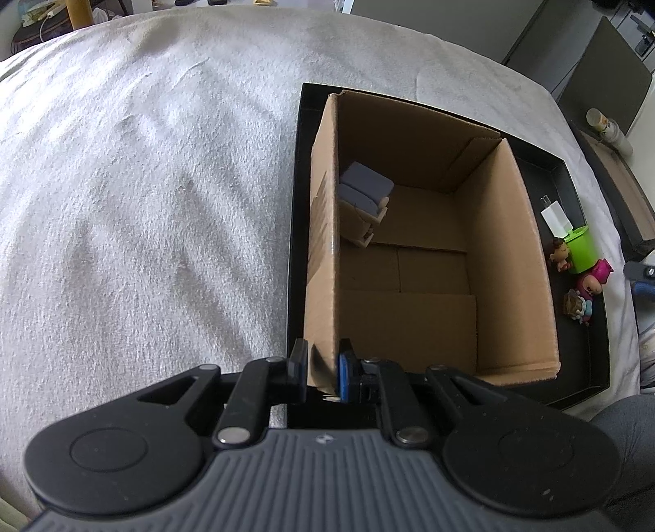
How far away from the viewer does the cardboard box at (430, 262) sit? 10.3 inches.
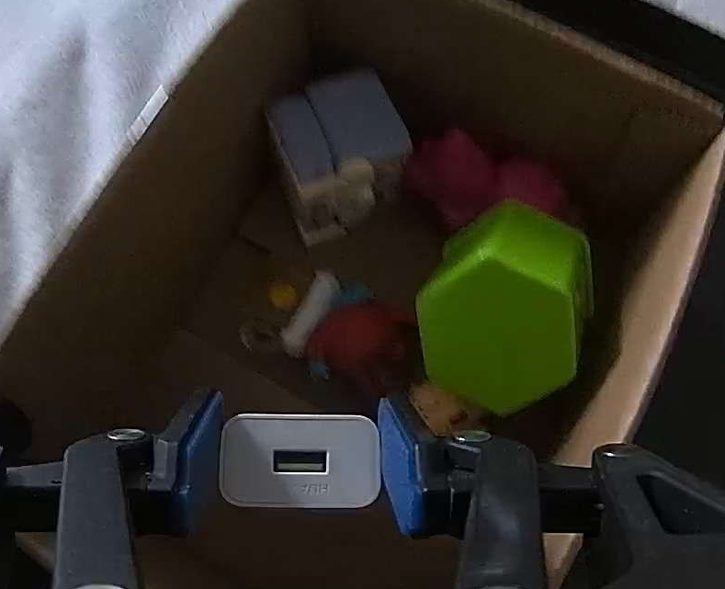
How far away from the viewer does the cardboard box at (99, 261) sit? 7.6 inches.
